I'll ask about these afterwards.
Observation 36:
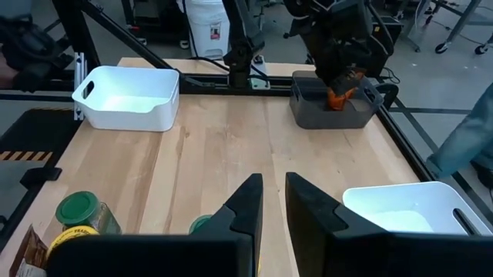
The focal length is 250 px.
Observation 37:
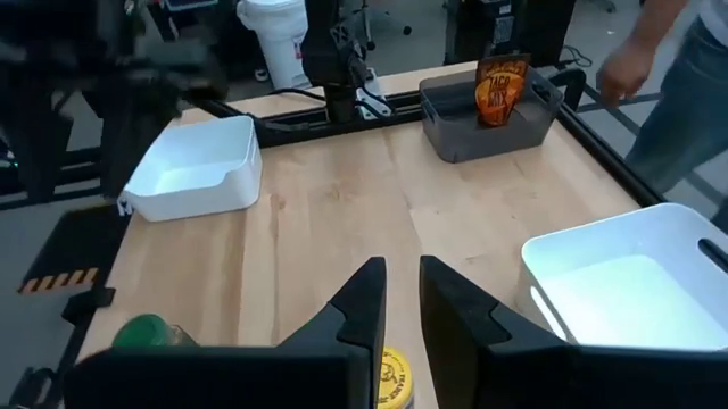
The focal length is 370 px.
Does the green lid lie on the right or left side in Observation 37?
Left.
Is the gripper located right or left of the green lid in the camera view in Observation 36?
Right.
